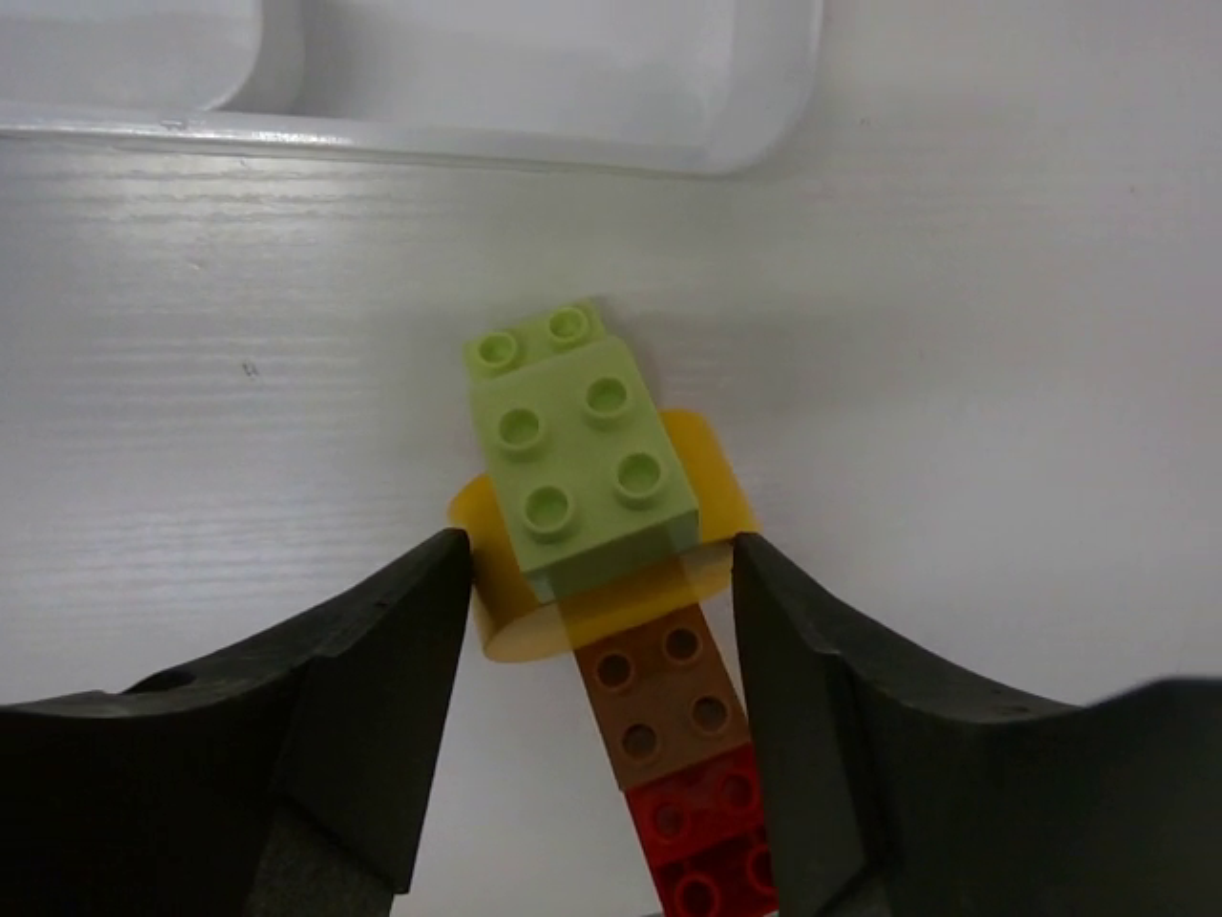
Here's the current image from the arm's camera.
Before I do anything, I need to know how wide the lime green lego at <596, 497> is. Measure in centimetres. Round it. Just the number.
3
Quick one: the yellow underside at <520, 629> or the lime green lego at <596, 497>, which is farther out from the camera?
yellow underside
